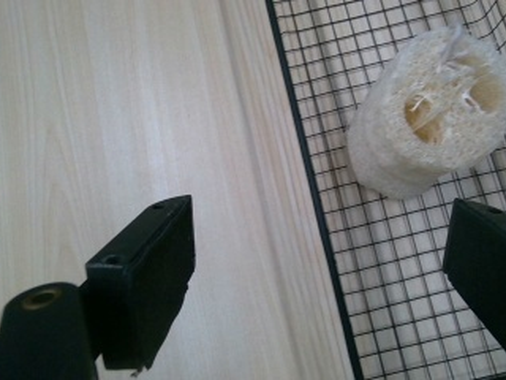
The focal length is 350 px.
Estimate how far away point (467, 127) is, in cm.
15.0
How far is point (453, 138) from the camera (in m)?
0.15
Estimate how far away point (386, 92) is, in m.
0.15
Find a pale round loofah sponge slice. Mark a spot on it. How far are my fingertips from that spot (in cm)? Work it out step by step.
Where the fingertips would meet: pixel (312, 209), depth ≈ 11.2 cm
Pale round loofah sponge slice: pixel (435, 110), depth ≈ 14.9 cm
Forward = object depth - fingertip depth = 14.9 - 11.2 = 3.7 cm
Right of the fingertips ≈ 5.6 cm
Down from the fingertips ≈ -4.1 cm
Total distance = √(forward² + right² + down²) = √(3.7² + 5.6² + (-4.1)²) = 7.9 cm
